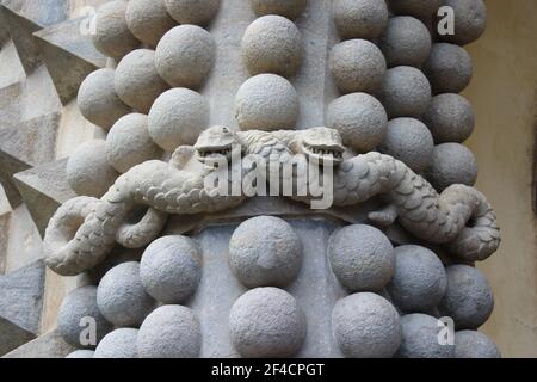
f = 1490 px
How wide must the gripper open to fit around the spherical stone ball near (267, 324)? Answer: ~12.8 cm.
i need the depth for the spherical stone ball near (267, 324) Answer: ~245.5 cm.
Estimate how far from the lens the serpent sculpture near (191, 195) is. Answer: ~258.1 cm.
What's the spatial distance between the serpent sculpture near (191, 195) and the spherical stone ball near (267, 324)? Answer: ~28.0 cm.
